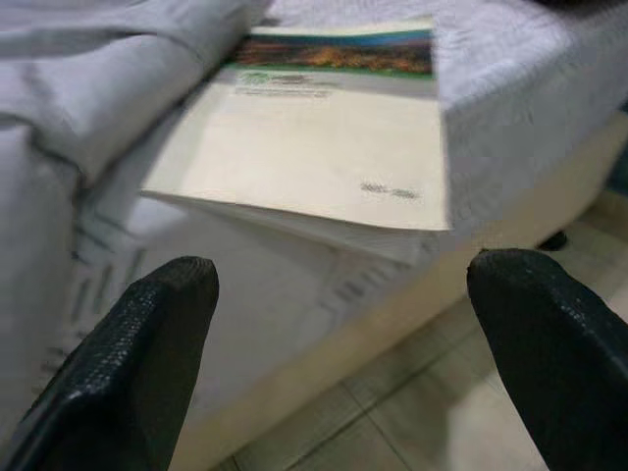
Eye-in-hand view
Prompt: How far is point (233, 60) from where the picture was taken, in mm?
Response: 313 millimeters

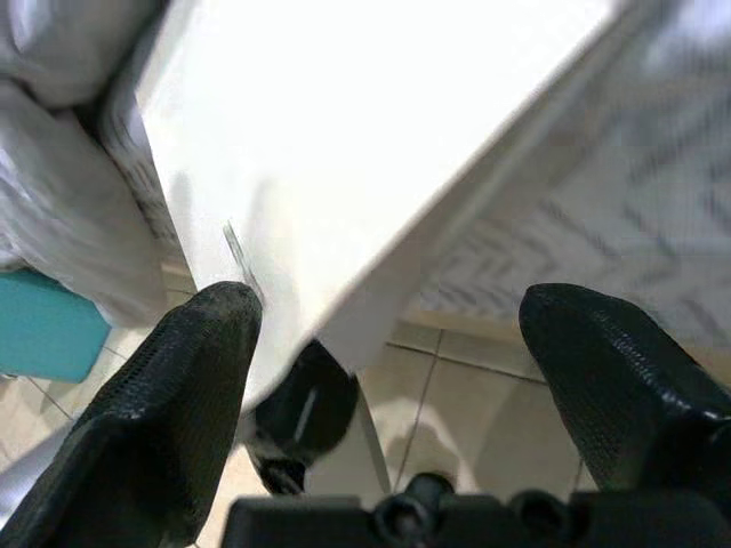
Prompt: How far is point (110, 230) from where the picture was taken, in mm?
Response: 344 millimeters

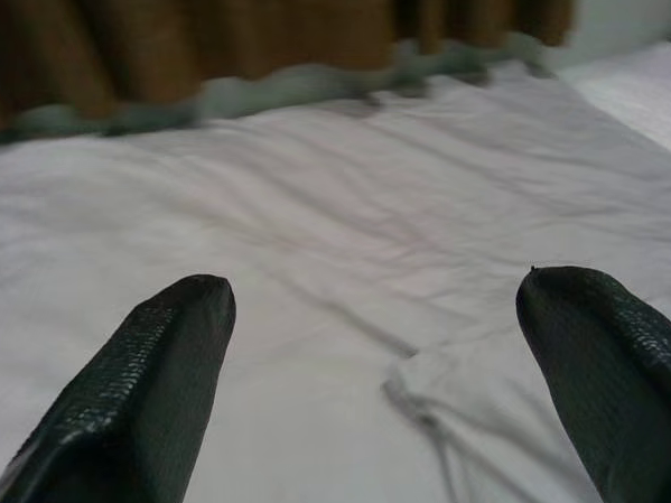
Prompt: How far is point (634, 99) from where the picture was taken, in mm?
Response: 905 millimeters

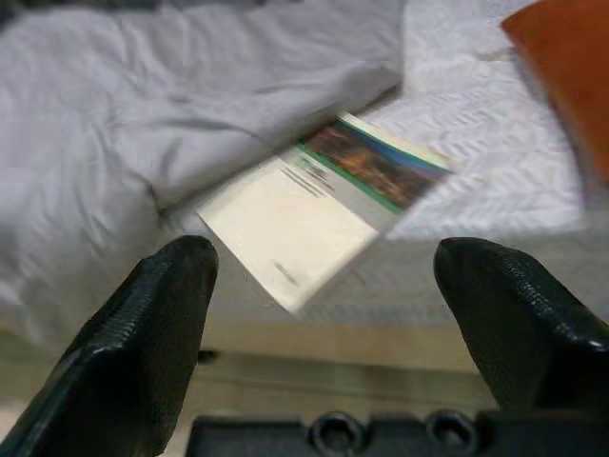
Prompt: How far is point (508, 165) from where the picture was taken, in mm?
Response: 477 millimeters

